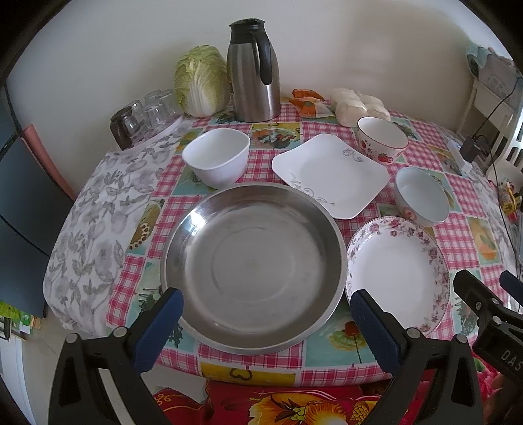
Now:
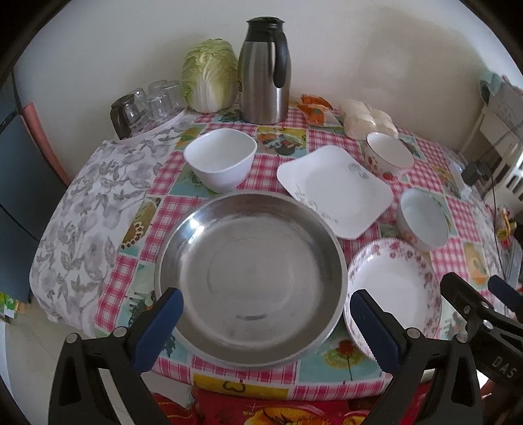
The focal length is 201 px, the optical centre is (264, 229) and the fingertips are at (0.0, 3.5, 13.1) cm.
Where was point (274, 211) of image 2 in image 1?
[270, 200]
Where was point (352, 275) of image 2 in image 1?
[353, 254]
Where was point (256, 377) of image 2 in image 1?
[262, 362]
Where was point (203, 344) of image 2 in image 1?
[209, 332]
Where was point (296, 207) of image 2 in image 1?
[292, 193]
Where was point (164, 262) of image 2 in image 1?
[169, 258]
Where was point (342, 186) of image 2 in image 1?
[338, 171]
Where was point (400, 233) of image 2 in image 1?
[400, 212]
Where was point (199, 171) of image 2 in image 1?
[196, 169]
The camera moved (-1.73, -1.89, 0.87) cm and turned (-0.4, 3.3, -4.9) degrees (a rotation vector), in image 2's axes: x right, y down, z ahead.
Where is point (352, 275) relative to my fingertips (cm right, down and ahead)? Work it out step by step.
Match in image 1: (353, 254)
Lens distortion: too large to triangulate
Estimated depth ≈ 24.3 cm
Right of the camera ≈ 11.7 cm
Down from the camera ≈ 6.0 cm
Offset = (right, down, depth) - fingertips = (11.7, 6.0, 24.3) - (0.0, 3.5, 13.1) = (11.7, 2.5, 11.2) cm
Is that point where the fingertips would close? no
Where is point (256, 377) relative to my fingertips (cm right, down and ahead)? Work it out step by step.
Match in image 1: (262, 362)
Lens distortion: too large to triangulate
Estimated depth ≈ 18.5 cm
Right of the camera ≈ -0.9 cm
Down from the camera ≈ 16.8 cm
Offset = (right, down, depth) - fingertips = (-0.9, 16.8, 18.5) - (0.0, 3.5, 13.1) = (-0.9, 13.3, 5.4) cm
Is that point where the fingertips would close? no
